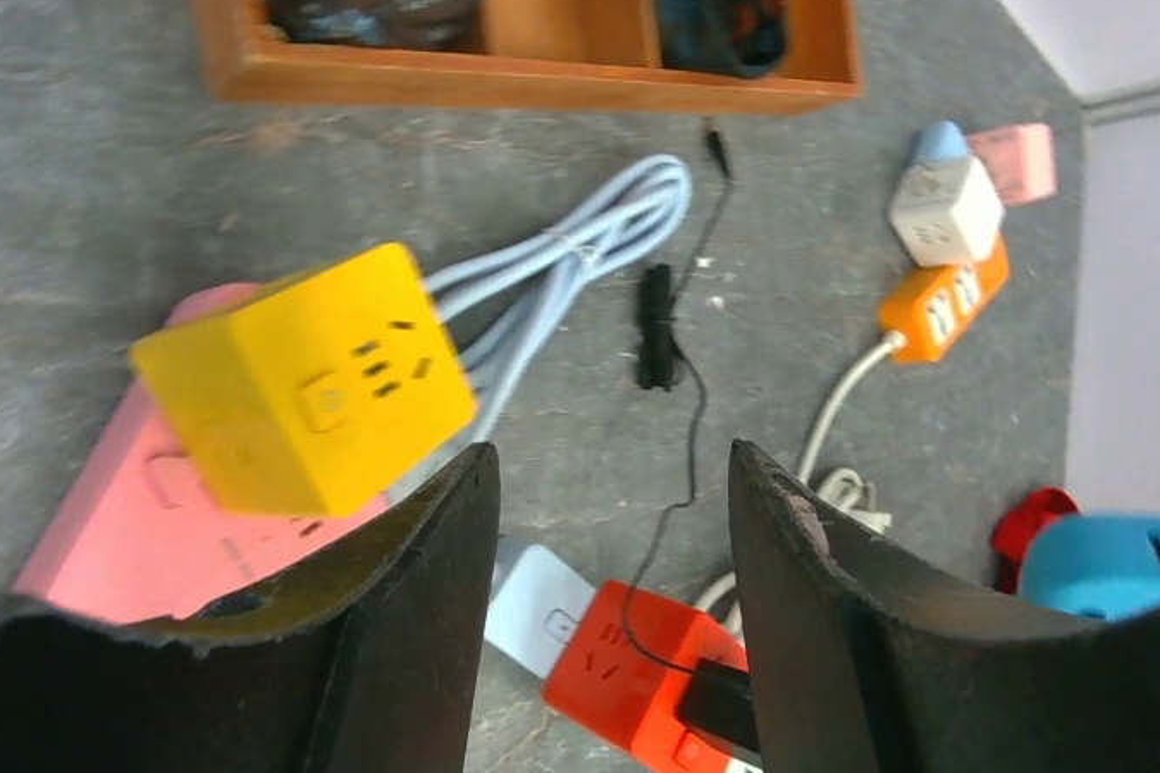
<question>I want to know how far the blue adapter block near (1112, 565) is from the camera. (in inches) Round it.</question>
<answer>About 5 in from the camera.</answer>
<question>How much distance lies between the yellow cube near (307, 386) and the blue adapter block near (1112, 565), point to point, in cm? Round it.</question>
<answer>Just about 18 cm.</answer>
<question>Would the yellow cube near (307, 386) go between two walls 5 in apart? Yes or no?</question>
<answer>yes</answer>
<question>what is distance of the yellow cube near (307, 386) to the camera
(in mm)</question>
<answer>I'd say 186 mm.</answer>
